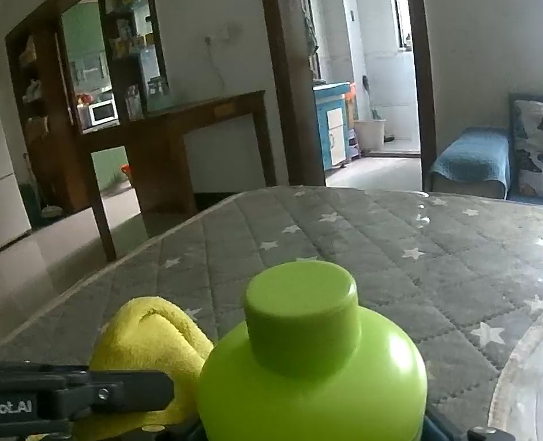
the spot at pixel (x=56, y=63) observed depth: 364 cm.
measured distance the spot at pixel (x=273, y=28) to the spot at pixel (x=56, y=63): 258 cm.
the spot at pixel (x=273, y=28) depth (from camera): 222 cm.
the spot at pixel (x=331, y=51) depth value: 406 cm.
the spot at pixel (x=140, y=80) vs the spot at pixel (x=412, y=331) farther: The spot at pixel (x=140, y=80).
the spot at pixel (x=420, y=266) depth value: 35 cm.
